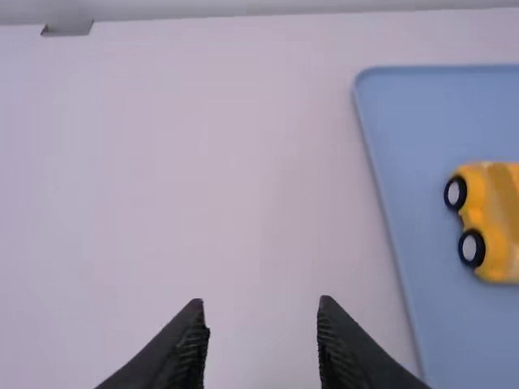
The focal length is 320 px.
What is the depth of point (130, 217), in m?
0.274
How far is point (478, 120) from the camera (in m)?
0.325
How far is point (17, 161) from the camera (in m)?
0.307
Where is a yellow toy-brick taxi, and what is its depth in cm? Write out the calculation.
Pixel: (482, 190)
Edges: (481, 163), (481, 278)
Size in the image = 278 - 163 = 115 px
Real size ≈ 9.0 cm
Depth = focal length × real size / size in the image = 320 × 9.0 / 115 = 25.0 cm
